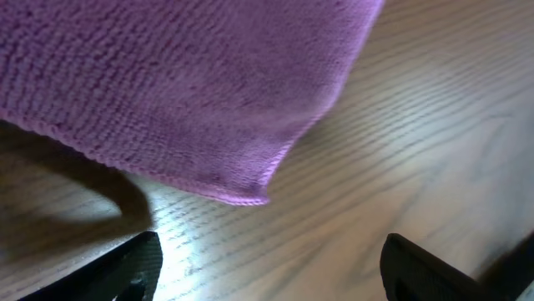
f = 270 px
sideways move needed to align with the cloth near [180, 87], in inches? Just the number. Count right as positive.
-0.9
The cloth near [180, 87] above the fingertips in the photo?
yes
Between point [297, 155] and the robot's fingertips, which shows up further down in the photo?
the robot's fingertips
